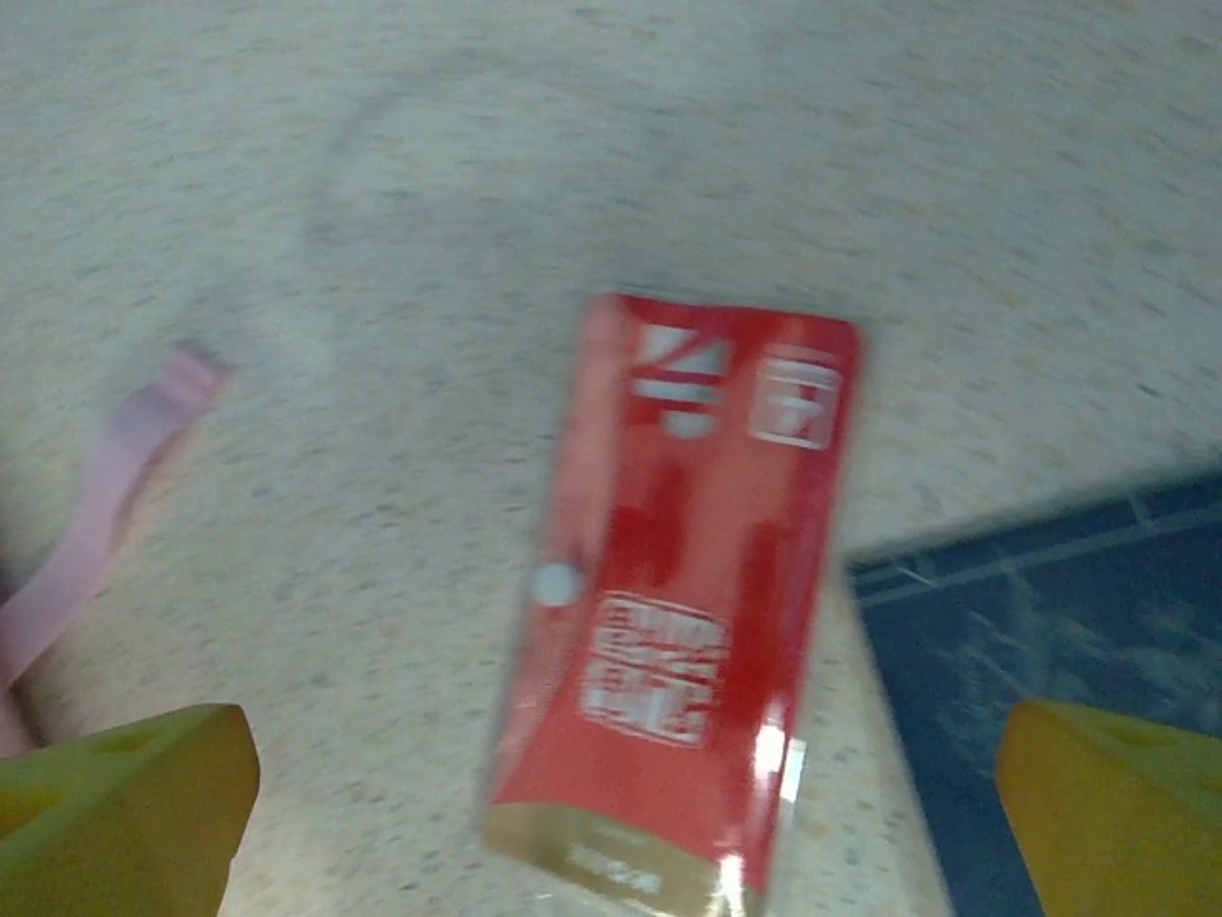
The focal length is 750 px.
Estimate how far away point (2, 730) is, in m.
0.245
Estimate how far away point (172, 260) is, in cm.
28.6
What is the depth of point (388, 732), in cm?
22.9
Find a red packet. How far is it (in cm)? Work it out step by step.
Location: (646, 744)
Endpoints: (537, 576), (811, 629)
Apparent size = √((811 − 537)² + (629 − 576)²) = 279 px
True size ≈ 7.5 cm
Depth = focal length × true size / apparent size = 750 × 7.5 / 279 = 20.2 cm
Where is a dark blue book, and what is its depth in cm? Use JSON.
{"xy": [1089, 606], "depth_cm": 17.1}
